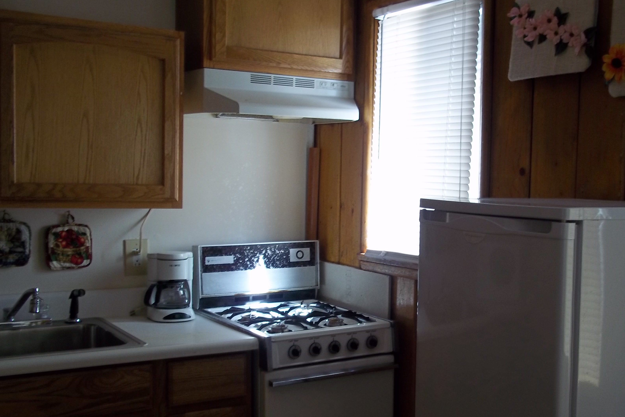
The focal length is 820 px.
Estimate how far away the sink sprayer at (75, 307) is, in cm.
284.7
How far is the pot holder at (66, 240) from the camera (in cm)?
288.7
